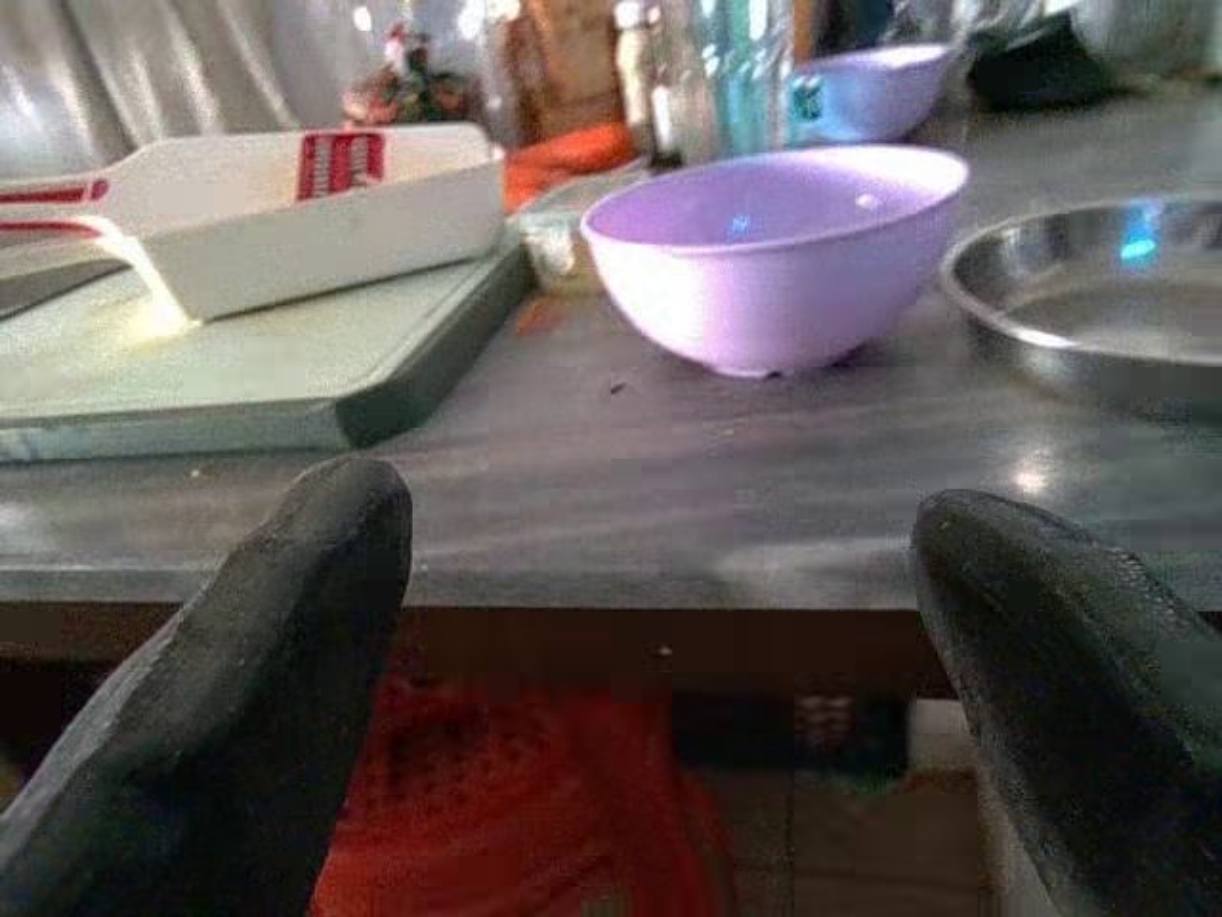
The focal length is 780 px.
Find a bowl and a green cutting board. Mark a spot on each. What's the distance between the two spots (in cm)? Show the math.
Bowl: at (774, 249), depth ≈ 23.4 cm
Green cutting board: at (228, 363), depth ≈ 36.9 cm
Gap across the image ≈ 23.2 cm
Depth gap = 36.9 − 23.4 = 13.5 cm
Straight-line distance = √(gap across the image² + depth gap²) = √(23.2² + 13.5²) = 26.8 cm
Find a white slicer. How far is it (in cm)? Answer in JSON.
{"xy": [285, 190], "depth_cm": 44.8}
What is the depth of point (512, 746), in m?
0.51
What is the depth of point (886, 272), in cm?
24.9
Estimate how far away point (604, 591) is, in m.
0.22
